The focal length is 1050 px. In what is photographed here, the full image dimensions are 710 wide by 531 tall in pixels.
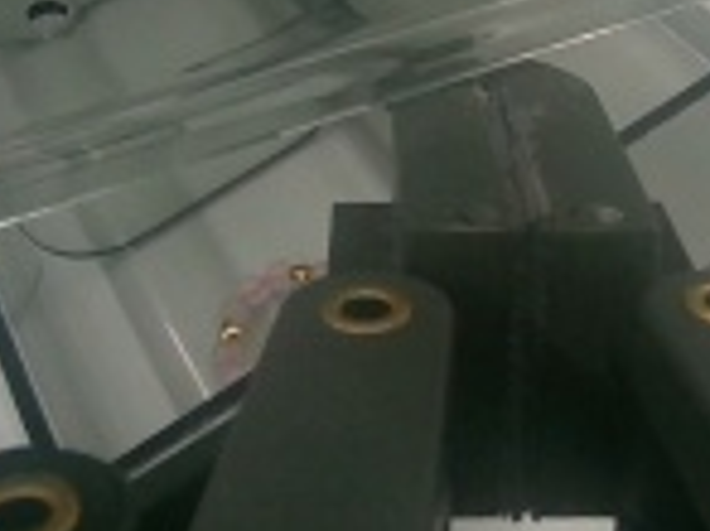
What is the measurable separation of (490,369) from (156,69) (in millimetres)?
126

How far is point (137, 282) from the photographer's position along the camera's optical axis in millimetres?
168

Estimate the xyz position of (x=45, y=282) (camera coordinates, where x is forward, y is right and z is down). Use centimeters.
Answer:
(17.3, -4.9, 0.2)

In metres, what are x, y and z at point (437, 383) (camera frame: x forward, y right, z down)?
(0.067, 0.005, 0.007)

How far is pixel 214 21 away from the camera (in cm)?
19.4

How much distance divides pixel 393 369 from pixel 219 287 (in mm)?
99

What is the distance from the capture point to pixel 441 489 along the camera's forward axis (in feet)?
0.21

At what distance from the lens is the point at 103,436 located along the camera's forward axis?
0.16 meters

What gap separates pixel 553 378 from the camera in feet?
0.27

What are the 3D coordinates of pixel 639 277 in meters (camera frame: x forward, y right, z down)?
(0.079, 0.022, 0.001)

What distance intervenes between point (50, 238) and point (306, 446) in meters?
0.12

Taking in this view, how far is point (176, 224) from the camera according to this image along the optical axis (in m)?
0.17

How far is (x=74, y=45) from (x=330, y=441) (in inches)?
6.10

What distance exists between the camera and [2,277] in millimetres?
174

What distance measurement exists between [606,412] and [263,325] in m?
0.09

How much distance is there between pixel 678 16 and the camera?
0.567 feet

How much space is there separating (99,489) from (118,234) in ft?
0.39

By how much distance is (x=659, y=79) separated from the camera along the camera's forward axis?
0.17m
